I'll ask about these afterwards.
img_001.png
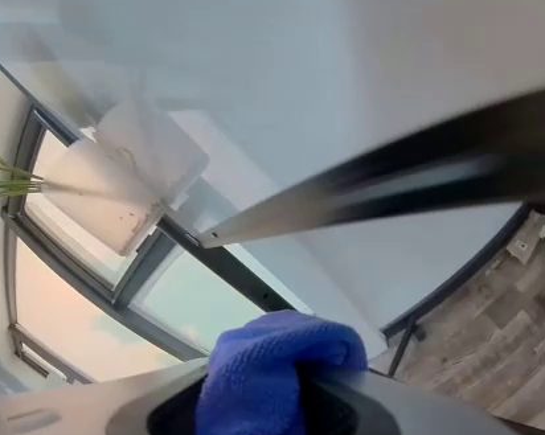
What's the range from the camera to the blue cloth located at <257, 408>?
About 61mm.
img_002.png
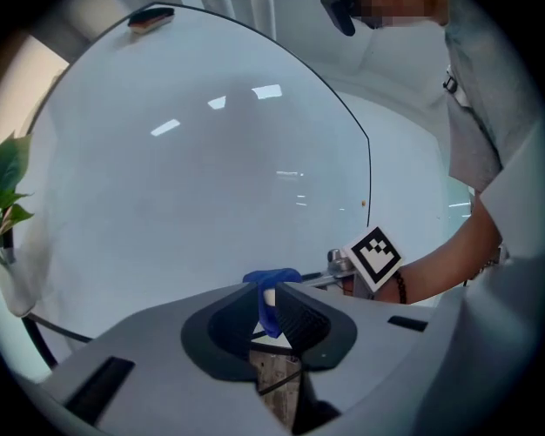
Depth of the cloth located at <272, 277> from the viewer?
About 188mm.
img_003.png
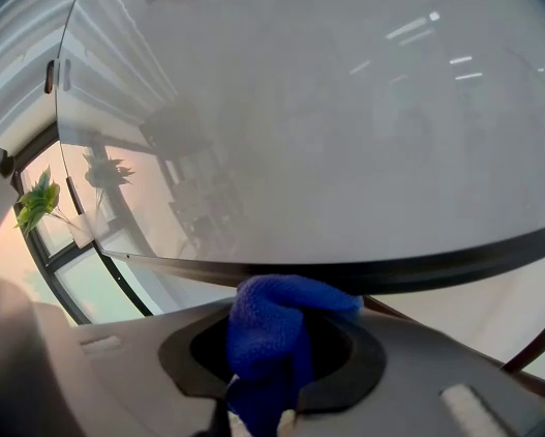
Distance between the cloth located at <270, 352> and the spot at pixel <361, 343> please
About 43mm.
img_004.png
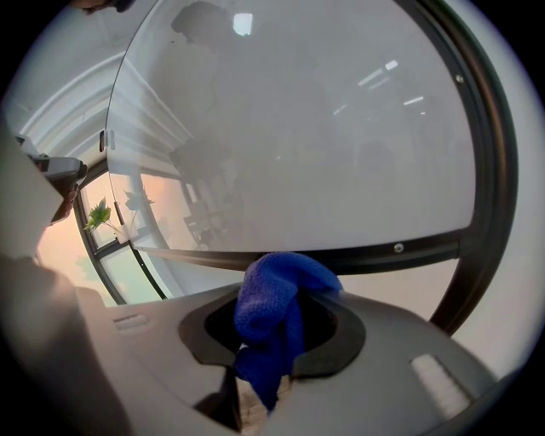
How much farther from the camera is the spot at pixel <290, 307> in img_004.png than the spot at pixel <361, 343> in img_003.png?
28mm.
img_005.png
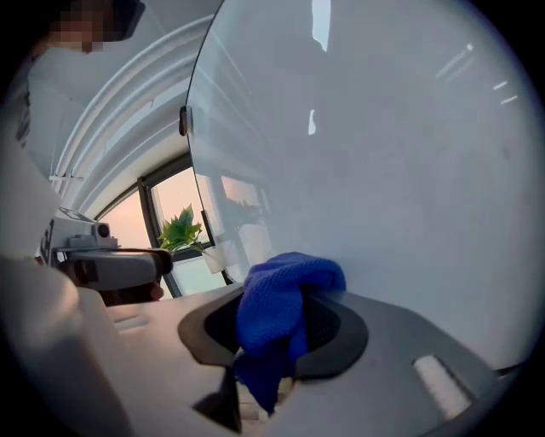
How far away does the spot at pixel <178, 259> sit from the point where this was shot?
About 1113mm.
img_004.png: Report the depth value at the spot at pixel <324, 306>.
About 62mm.
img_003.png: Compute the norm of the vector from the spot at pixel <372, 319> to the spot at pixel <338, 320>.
About 18mm.
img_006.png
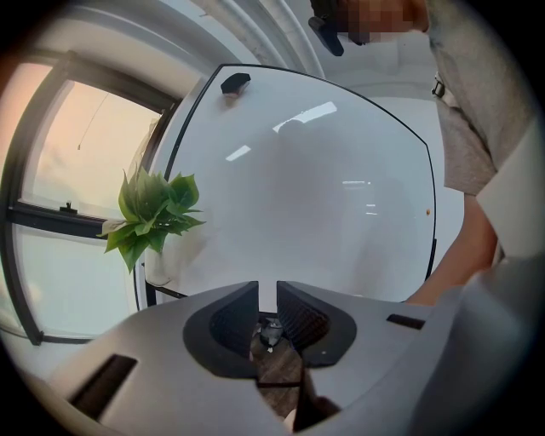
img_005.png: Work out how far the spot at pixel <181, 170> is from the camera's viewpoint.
About 1058mm.
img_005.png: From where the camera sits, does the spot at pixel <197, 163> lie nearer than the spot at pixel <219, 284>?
Yes.
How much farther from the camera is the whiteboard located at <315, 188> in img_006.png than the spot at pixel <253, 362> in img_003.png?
280mm.
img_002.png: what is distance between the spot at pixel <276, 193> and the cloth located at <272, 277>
About 170mm.
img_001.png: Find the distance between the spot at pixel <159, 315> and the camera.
About 928mm.
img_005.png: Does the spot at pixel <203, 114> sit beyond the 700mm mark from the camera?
No.
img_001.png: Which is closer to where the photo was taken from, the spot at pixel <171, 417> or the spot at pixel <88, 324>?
The spot at pixel <171, 417>.
